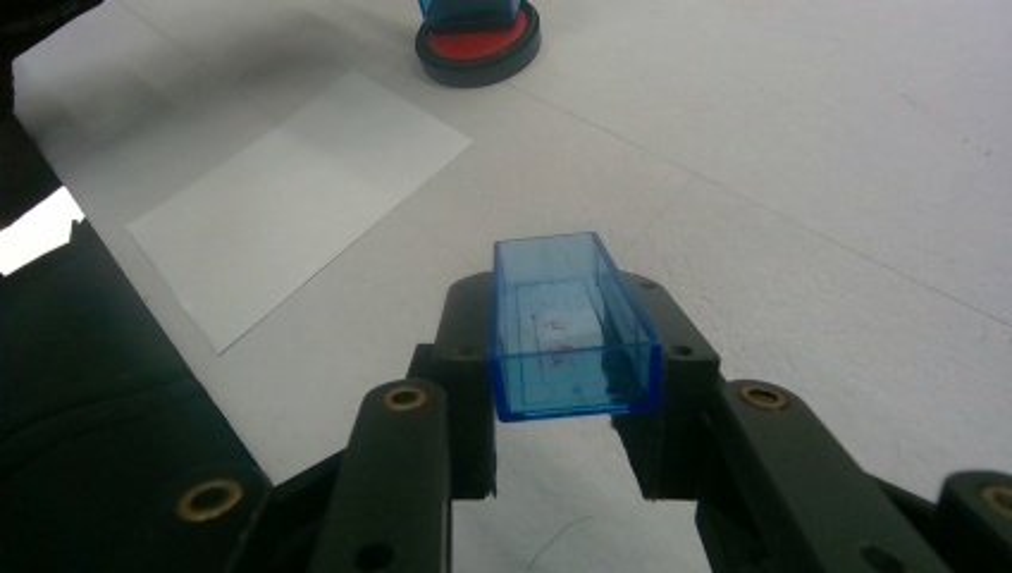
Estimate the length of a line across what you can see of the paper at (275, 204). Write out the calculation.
Physical span ≈ 14.5 cm
Edges: (173, 290), (400, 101)
Apparent span = sqrt((400 - 173)^2 + (290 - 101)^2) = 295 px
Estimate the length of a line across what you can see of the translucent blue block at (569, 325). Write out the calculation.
Physical span ≈ 2.4 cm
Edges: (492, 331), (644, 320)
Apparent span = sqrt((644 - 492)^2 + (331 - 320)^2) = 152 px
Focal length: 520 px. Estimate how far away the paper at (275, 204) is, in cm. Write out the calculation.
Distance = focal length * physical span / apparent span = 520 * 14.5 / 295 = 25.6 cm
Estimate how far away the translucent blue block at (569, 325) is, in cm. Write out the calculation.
Distance = focal length * physical span / apparent span = 520 * 2.4 / 152 = 8.2 cm
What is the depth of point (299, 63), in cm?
31.4
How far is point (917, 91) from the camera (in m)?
0.221
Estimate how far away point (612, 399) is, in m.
0.075
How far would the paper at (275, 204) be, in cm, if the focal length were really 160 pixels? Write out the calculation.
Distance = focal length * physical span / apparent span = 160 * 14.5 / 295 = 7.9 cm
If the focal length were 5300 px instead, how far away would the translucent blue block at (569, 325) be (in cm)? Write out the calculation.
Distance = focal length * physical span / apparent span = 5300 * 2.4 / 152 = 83.7 cm
